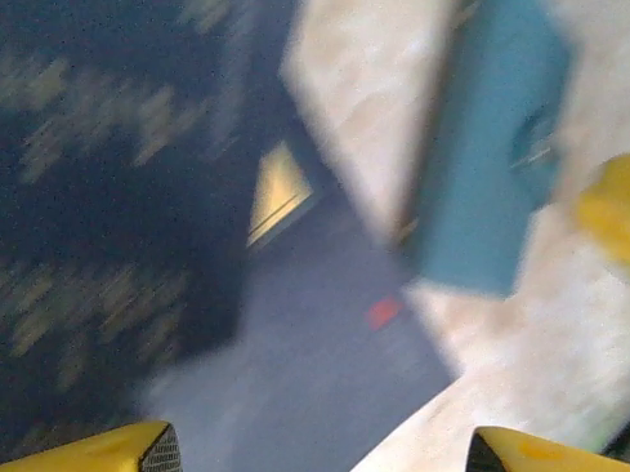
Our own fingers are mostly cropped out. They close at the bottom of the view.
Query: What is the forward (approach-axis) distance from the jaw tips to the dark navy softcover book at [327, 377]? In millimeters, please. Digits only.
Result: 41
